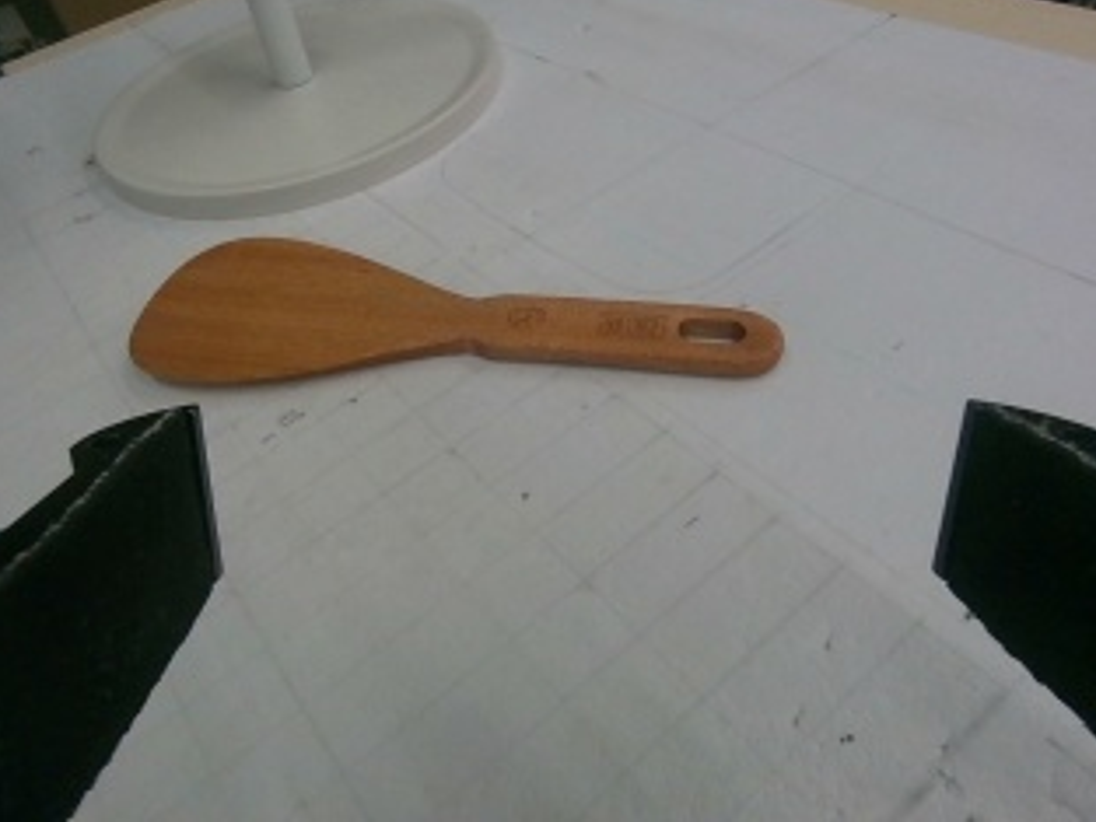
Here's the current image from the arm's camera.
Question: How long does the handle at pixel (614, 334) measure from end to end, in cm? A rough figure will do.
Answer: About 9 cm

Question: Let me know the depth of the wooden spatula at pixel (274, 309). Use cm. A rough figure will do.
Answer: About 27 cm

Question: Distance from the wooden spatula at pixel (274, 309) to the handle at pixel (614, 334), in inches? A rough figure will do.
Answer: About 5 in

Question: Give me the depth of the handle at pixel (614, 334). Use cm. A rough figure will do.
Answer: About 23 cm

